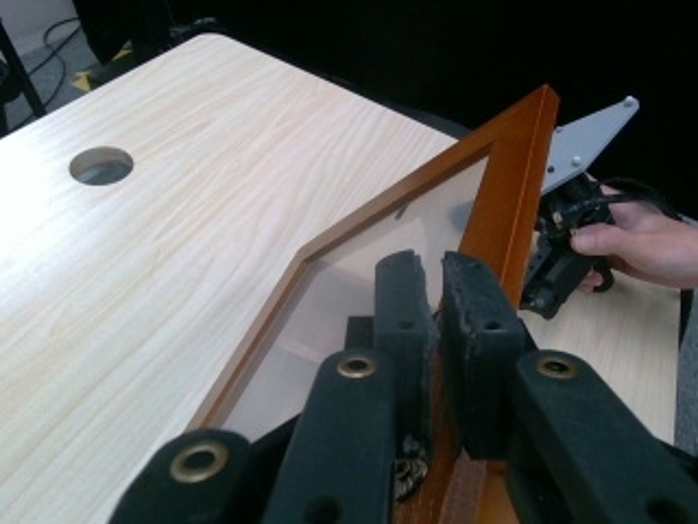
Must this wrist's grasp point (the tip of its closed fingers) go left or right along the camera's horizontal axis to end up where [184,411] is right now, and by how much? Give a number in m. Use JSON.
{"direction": "left", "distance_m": 0.122}

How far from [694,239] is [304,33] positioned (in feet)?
2.42

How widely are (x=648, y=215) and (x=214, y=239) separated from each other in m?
0.34

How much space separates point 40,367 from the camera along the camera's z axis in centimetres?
31.3

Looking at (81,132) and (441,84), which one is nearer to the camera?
(81,132)

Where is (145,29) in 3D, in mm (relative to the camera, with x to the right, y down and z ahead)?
(-452, -518, 1086)

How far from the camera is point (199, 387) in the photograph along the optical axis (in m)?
0.32

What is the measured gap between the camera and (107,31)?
4.303 ft

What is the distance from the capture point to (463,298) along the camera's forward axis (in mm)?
86

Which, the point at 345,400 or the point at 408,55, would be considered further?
the point at 408,55

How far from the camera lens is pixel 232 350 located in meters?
0.34

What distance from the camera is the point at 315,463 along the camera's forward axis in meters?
0.06

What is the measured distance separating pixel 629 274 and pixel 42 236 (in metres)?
0.46

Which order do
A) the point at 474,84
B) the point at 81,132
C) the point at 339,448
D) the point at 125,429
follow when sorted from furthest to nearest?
the point at 474,84 > the point at 81,132 > the point at 125,429 > the point at 339,448

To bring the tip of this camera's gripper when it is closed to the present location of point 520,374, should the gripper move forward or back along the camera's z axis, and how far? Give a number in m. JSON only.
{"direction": "back", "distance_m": 0.042}

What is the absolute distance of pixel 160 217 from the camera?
401 millimetres

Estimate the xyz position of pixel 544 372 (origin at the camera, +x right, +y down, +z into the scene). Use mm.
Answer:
(29, 17, 69)

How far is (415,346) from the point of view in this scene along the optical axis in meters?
0.08

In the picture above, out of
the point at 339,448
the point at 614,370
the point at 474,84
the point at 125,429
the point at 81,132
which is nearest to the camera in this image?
the point at 339,448

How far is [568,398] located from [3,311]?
37.6 cm

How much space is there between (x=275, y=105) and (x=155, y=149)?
136 millimetres

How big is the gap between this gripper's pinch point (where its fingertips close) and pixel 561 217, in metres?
0.24

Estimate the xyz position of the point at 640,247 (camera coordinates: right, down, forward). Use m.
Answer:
(0.211, -0.010, 0.327)

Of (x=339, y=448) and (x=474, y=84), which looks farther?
(x=474, y=84)

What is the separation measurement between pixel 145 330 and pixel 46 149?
208mm

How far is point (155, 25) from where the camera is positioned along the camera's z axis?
102.8cm

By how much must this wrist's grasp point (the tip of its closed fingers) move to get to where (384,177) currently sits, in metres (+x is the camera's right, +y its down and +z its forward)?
(0.019, -0.091, 0.359)
